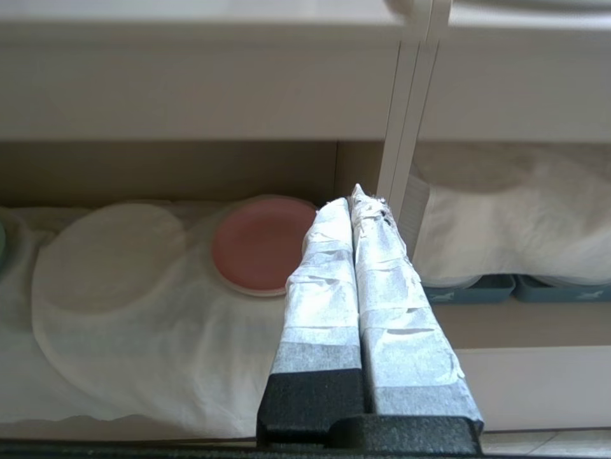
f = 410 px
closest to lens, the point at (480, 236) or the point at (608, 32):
the point at (608, 32)
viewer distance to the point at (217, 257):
25.5 inches
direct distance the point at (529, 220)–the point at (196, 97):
18.8 inches
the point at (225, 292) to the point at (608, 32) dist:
21.1 inches
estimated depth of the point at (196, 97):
13.1 inches
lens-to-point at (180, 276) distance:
25.6 inches
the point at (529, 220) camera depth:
22.2 inches
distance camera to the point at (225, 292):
24.6 inches
